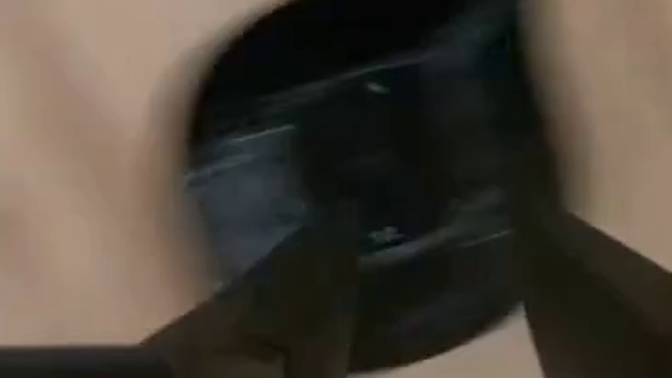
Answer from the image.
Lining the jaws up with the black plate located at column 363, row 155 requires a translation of 1.5 centimetres left and 0.3 centimetres up.
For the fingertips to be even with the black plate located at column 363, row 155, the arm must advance 2.1 centimetres.
